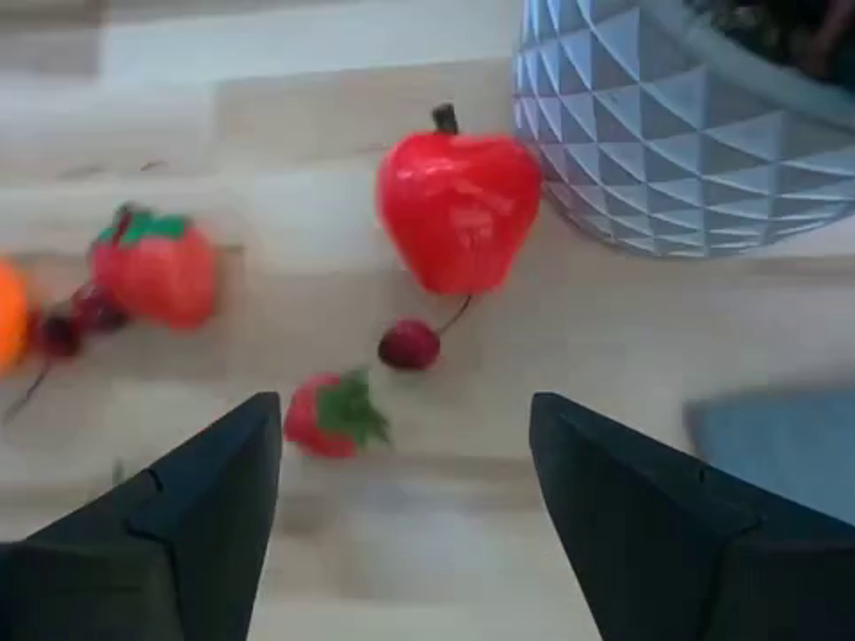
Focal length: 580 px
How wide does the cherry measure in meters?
0.024
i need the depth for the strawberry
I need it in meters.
0.211
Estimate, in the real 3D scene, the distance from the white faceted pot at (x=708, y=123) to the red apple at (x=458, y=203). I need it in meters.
0.079
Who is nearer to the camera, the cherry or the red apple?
red apple
